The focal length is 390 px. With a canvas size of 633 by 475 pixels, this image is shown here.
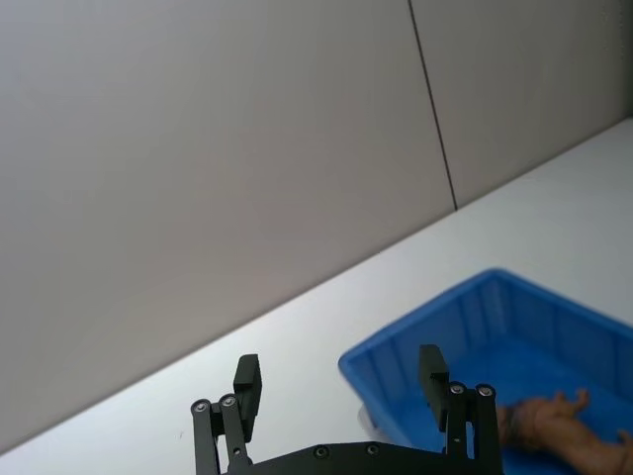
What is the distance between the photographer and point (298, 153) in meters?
0.52

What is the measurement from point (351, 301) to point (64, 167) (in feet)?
1.20

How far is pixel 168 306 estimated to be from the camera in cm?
48.9

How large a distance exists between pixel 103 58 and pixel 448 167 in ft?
1.61

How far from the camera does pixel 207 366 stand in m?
0.47

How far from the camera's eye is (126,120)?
1.438ft

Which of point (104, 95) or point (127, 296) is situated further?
point (127, 296)

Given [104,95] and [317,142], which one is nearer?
[104,95]

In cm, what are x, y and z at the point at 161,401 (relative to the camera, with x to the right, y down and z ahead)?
(-17.6, 19.1, 43.6)

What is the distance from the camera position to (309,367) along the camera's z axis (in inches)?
16.57

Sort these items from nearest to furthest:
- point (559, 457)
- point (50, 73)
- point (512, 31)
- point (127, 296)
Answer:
1. point (559, 457)
2. point (50, 73)
3. point (127, 296)
4. point (512, 31)

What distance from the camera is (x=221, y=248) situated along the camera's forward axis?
502 mm

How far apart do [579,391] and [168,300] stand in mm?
430

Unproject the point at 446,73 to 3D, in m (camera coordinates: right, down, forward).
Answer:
(0.191, -0.234, 0.575)

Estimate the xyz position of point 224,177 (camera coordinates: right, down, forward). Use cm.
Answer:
(-11.8, -6.7, 48.8)

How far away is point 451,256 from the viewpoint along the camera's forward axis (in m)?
0.52

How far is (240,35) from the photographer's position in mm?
463

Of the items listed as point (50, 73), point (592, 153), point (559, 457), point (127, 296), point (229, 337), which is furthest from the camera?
point (592, 153)

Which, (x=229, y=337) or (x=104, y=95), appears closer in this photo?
(x=104, y=95)

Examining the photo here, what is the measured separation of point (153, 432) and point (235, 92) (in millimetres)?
392

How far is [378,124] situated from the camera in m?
0.56

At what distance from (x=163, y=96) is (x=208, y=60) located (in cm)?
6.7

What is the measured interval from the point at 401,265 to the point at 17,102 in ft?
1.58
